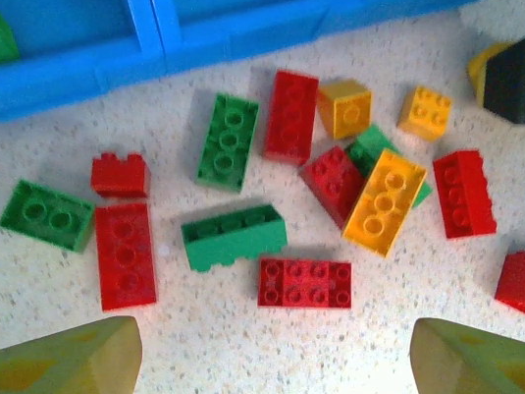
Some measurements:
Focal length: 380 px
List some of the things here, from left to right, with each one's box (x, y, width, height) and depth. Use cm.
- red toy brick: [91, 152, 58, 46], 23.3 cm
- red toy brick: [95, 203, 62, 108], 23.9 cm
- green toy brick: [182, 204, 106, 68], 23.5 cm
- green toy brick: [196, 93, 63, 99], 26.7 cm
- red toy brick: [258, 257, 93, 52], 25.1 cm
- red toy brick: [263, 70, 56, 96], 26.8 cm
- red toy brick: [300, 145, 65, 84], 27.1 cm
- yellow toy brick: [317, 80, 56, 60], 27.9 cm
- yellow toy brick: [342, 149, 85, 108], 24.5 cm
- green toy brick: [344, 125, 89, 83], 26.6 cm
- yellow toy brick: [398, 85, 53, 56], 29.0 cm
- red toy brick: [434, 150, 63, 89], 27.9 cm

